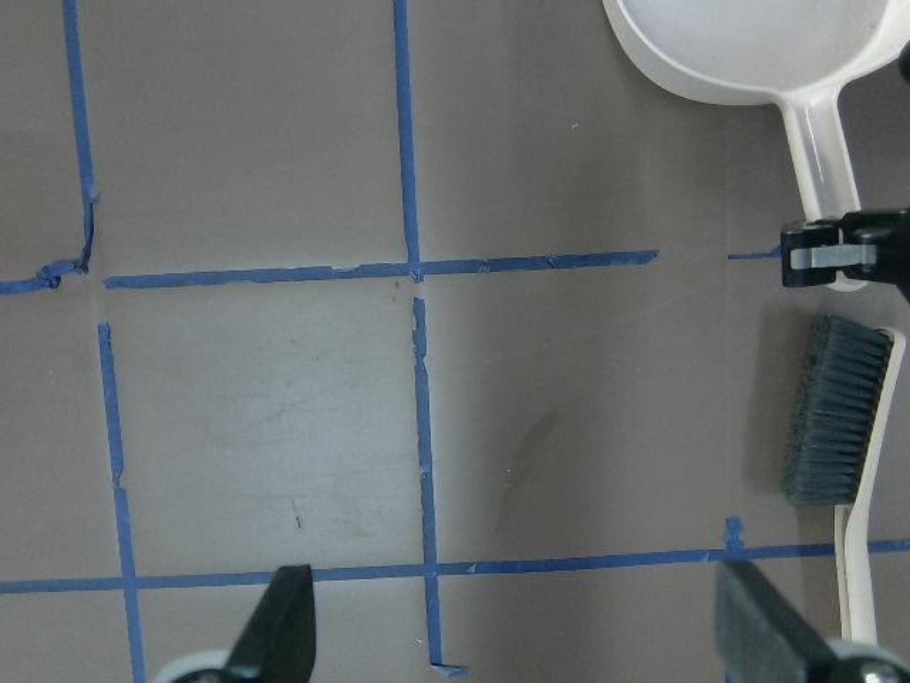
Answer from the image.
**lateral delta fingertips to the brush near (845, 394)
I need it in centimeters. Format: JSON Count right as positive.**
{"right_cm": 27.8}

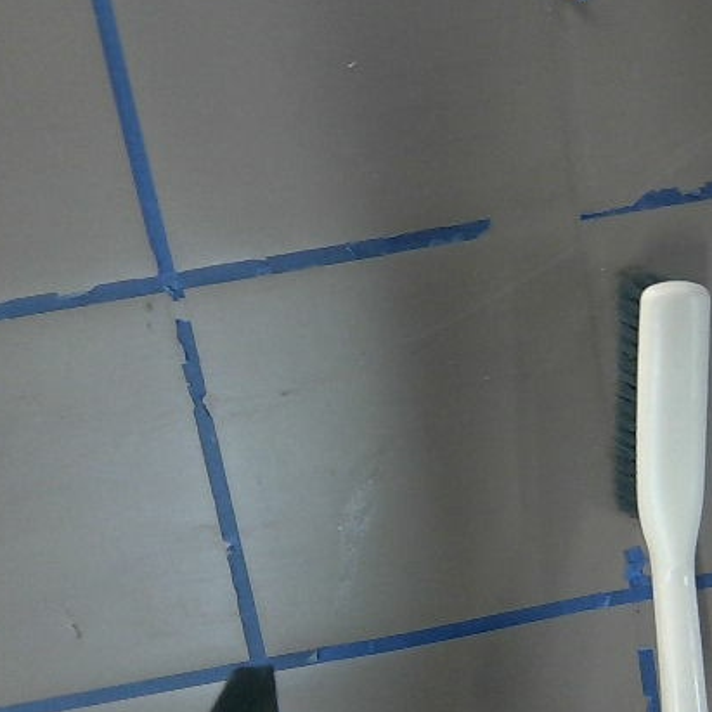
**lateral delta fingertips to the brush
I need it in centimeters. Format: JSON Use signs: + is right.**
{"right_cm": 9.6}

